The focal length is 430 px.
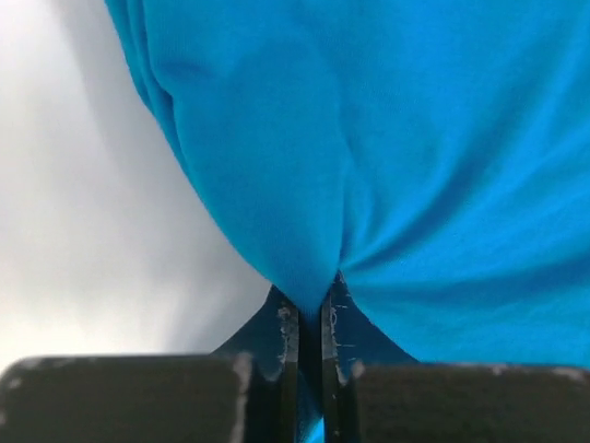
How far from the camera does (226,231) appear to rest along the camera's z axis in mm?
132

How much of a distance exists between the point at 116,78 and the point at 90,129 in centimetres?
1.7

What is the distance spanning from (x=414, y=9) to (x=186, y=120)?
2.92 inches

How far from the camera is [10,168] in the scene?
5.02 inches

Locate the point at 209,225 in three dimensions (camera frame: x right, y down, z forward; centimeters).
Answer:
(-2.9, 0.1, 14.5)

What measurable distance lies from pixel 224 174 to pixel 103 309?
67 mm

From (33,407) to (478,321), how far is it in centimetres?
16.6

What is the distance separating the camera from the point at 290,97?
12.7cm

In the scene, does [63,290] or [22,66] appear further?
[63,290]

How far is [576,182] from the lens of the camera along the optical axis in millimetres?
153

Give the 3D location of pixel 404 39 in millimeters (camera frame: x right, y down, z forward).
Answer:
(33, -54, 127)

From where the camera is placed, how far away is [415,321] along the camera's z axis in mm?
163

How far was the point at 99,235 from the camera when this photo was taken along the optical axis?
14.0 cm

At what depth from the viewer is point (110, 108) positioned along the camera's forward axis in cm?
12.7

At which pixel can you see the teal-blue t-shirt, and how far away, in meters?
(434, 129), 0.137 meters

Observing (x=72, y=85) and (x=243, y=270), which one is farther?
(x=243, y=270)

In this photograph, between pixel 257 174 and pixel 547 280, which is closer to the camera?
pixel 257 174

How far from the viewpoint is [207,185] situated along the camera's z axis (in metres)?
0.129
